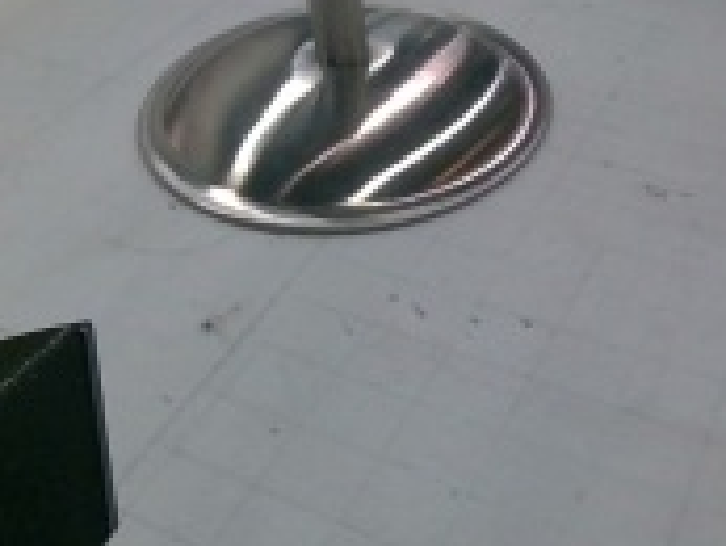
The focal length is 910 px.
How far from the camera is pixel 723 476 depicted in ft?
0.686

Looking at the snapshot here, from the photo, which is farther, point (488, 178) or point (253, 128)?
point (253, 128)

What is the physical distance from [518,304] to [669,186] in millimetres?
74

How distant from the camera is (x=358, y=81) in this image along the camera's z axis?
0.334 m

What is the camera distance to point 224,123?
326 mm

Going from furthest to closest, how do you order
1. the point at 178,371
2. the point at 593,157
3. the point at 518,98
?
1. the point at 518,98
2. the point at 593,157
3. the point at 178,371

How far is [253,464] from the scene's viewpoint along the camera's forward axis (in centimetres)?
22.5

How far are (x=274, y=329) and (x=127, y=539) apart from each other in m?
0.071

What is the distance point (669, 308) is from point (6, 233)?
0.206 m

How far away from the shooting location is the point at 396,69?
0.341 m

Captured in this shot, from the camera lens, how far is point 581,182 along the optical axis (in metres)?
0.296

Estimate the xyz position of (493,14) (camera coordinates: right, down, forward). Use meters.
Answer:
(0.055, -0.108, 0.382)

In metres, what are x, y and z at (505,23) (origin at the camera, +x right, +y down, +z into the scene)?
(0.060, -0.103, 0.378)

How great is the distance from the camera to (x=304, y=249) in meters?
0.283

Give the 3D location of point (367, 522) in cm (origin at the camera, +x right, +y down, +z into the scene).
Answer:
(0.1, 5.8, 20.9)

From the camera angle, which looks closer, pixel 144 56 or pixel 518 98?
pixel 518 98

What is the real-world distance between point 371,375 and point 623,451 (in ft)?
0.224

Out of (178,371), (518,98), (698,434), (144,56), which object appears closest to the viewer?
(698,434)

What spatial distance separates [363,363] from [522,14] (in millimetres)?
200

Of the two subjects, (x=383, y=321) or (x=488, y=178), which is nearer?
(x=383, y=321)

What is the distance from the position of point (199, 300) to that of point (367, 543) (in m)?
0.096

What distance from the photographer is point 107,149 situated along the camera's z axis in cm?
33.0

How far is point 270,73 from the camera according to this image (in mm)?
346
